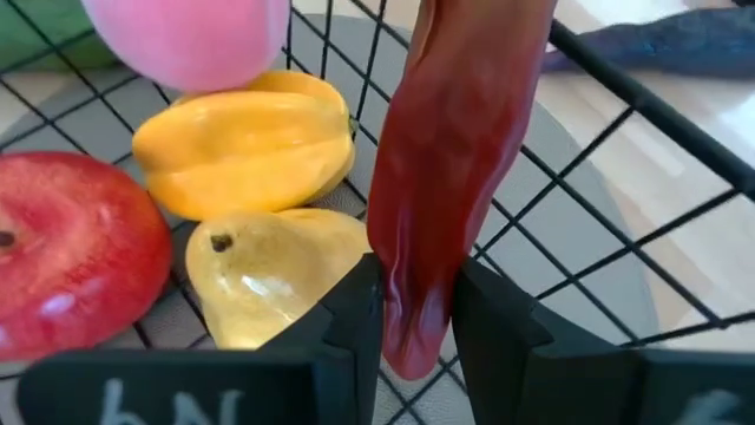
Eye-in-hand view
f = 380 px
Operator: Which way in the onboard image, up or down, gets the tool pointing at the long dark red chilli-like vegetable?
Robot: Up, in the image.
Operator: how much do we shift the wrist sideways to center the fingers on the long dark red chilli-like vegetable
Robot: 0.7 cm to the right, roughly.
